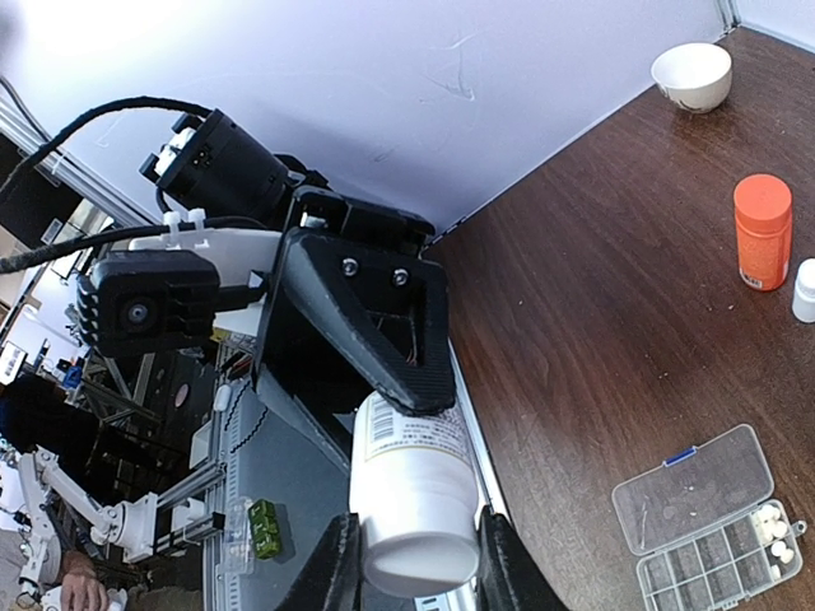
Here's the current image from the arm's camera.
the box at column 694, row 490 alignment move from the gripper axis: 0.231 meters right and 0.169 meters down.
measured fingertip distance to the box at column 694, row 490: 0.317 meters.
